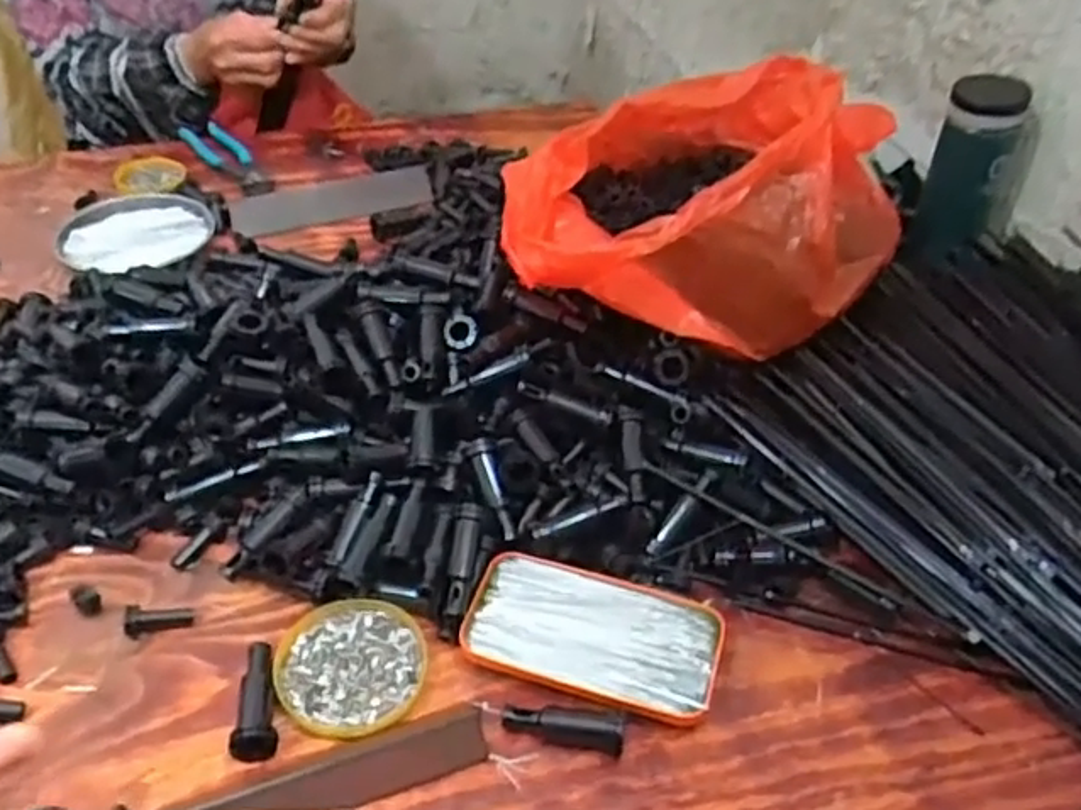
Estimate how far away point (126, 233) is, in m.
0.866
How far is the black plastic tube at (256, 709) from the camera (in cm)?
51.9
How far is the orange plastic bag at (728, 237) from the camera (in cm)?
73.0
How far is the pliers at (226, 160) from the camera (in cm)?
99.0
